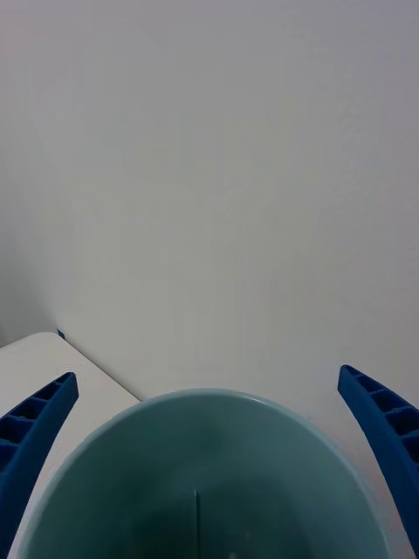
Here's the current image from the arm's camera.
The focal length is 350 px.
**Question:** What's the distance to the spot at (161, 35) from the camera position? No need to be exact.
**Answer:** The spot at (161, 35) is at a depth of 28 cm.

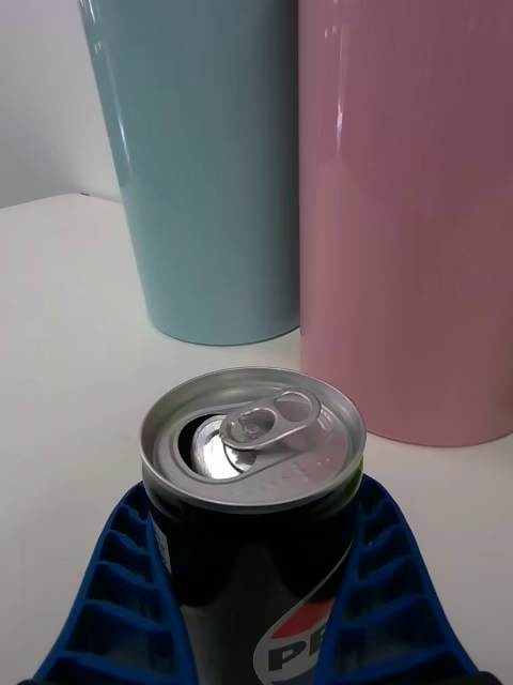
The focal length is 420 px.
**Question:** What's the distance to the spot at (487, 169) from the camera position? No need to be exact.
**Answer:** The spot at (487, 169) is at a depth of 15 cm.

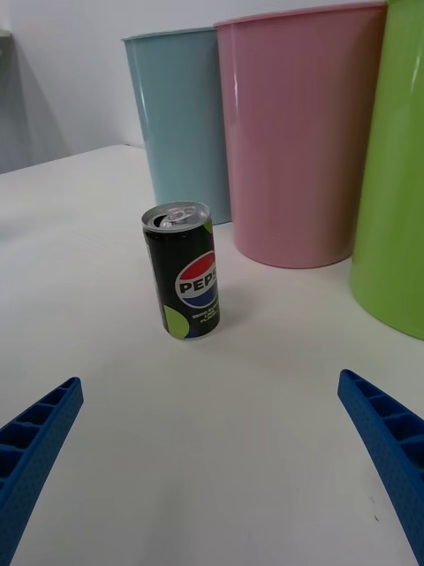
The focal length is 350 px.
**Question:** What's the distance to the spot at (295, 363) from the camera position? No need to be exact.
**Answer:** The spot at (295, 363) is at a depth of 26 cm.

